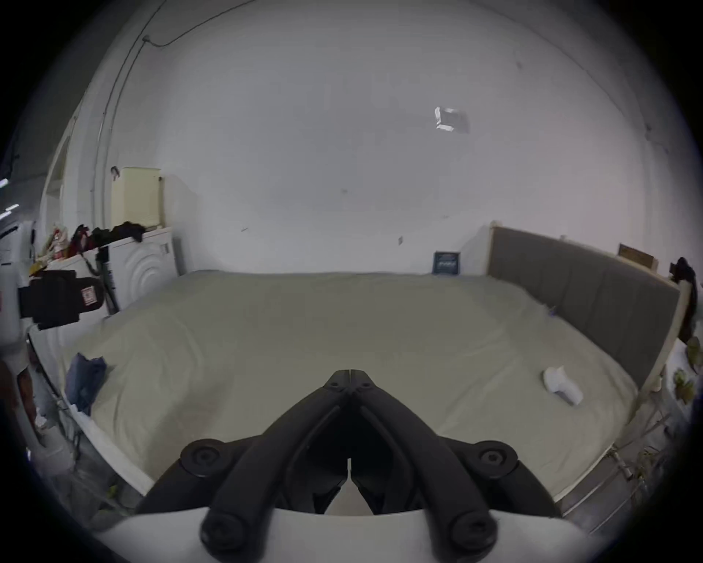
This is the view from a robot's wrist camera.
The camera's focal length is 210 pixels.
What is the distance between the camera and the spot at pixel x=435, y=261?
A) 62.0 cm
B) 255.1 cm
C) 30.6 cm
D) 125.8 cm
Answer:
D) 125.8 cm
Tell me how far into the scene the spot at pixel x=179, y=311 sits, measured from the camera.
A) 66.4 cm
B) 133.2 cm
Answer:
A) 66.4 cm
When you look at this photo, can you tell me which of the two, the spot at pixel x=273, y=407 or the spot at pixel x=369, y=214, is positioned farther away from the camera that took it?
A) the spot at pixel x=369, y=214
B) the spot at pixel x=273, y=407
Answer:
A) the spot at pixel x=369, y=214
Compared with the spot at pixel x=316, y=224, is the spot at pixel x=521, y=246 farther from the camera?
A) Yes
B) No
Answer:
B) No
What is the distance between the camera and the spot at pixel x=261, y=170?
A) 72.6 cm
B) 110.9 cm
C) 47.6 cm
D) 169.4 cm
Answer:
B) 110.9 cm
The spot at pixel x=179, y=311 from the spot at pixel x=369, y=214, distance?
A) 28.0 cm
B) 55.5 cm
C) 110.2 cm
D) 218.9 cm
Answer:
C) 110.2 cm
